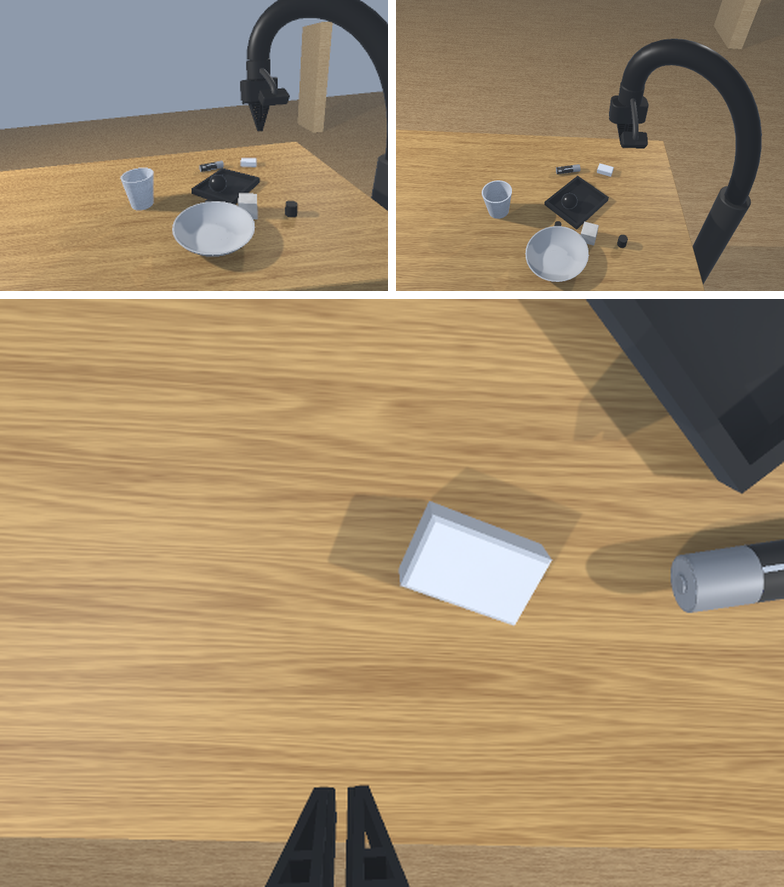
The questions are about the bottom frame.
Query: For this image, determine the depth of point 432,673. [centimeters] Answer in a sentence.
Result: The distance between the lens and point 432,673 is 24.0 cm.
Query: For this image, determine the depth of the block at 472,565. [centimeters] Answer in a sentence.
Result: The distance between the lens and the block at 472,565 is 19.9 cm.
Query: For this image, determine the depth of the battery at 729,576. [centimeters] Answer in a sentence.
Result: The distance between the lens and the battery at 729,576 is 20.2 cm.
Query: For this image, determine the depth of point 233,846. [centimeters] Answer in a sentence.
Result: The distance between the lens and point 233,846 is 132.1 cm.
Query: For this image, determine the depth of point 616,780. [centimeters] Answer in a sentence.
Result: The distance between the lens and point 616,780 is 26.9 cm.
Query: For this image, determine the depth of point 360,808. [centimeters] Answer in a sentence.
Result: The distance between the lens and point 360,808 is 13.4 cm.
